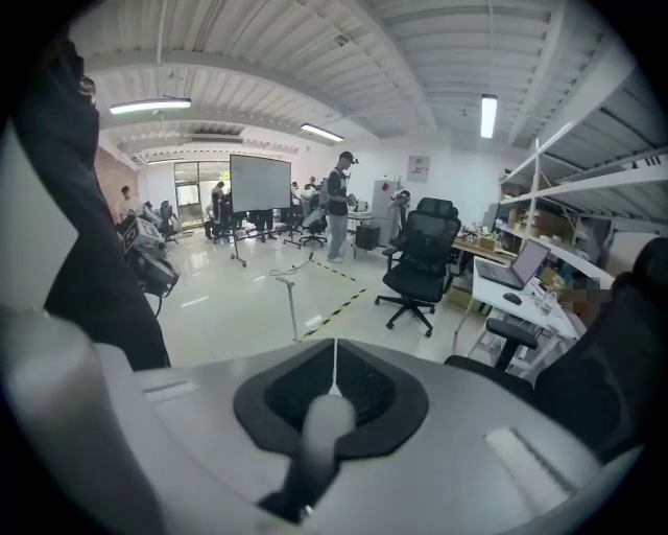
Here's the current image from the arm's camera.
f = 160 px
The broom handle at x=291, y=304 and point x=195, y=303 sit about 1.5 meters from each other.
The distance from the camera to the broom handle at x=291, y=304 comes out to 0.8 meters.
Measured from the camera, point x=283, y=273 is 2.3 meters away.
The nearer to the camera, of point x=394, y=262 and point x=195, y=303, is point x=195, y=303.
